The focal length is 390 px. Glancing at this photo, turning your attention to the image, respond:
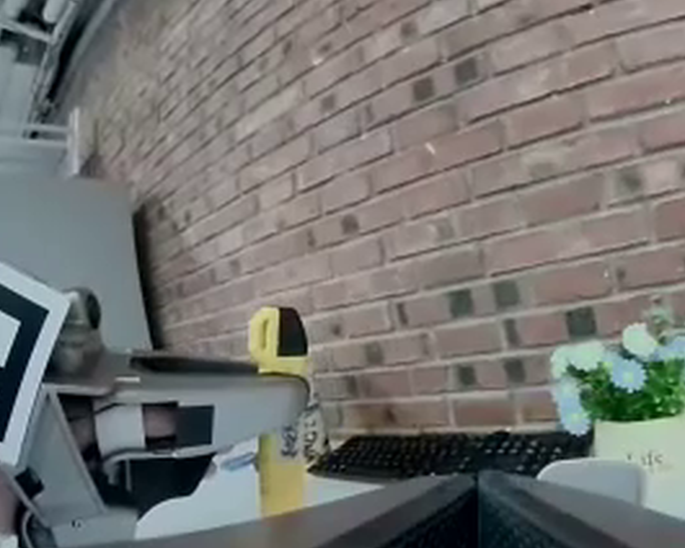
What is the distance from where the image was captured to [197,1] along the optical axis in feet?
3.500

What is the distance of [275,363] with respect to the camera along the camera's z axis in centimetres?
22.4

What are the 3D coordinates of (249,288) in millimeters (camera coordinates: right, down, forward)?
(-212, 31, 927)

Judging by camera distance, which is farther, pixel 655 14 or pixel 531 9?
pixel 531 9

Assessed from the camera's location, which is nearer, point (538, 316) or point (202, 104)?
point (538, 316)

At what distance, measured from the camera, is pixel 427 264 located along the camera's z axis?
2.011ft

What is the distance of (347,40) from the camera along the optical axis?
0.695 m

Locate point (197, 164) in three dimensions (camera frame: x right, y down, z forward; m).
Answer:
(-0.384, -0.280, 1.046)

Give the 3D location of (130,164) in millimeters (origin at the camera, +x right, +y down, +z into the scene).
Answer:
(-742, -368, 1357)

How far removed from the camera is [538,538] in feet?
0.200

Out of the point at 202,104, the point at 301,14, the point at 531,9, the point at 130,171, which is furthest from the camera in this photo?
the point at 130,171

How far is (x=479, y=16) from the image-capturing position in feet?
1.707

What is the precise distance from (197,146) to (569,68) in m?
0.911

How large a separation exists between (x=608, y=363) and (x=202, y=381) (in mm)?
343

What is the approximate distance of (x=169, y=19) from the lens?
1.183 metres

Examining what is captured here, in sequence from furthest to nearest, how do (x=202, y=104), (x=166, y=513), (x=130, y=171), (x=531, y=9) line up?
1. (x=130, y=171)
2. (x=202, y=104)
3. (x=166, y=513)
4. (x=531, y=9)

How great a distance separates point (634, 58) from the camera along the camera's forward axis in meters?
0.377

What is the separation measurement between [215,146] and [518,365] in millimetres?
862

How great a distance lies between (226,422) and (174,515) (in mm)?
567

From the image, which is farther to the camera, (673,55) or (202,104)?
(202,104)

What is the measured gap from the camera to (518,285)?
0.514 meters

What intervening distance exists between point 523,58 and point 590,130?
15.1 cm

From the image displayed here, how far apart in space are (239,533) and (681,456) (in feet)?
1.387
